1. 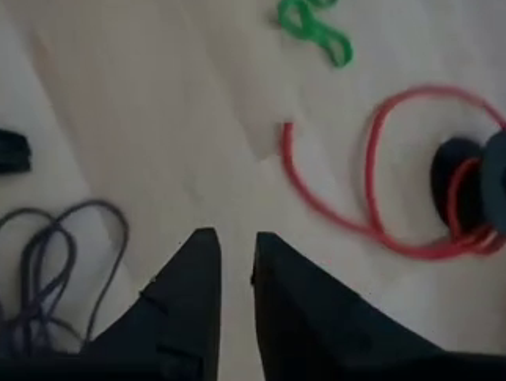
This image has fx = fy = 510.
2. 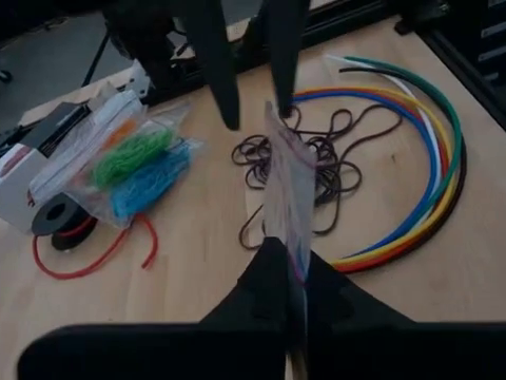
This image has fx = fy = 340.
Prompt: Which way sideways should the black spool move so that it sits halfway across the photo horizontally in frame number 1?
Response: Left.

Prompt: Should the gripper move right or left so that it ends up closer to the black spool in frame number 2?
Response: Left.

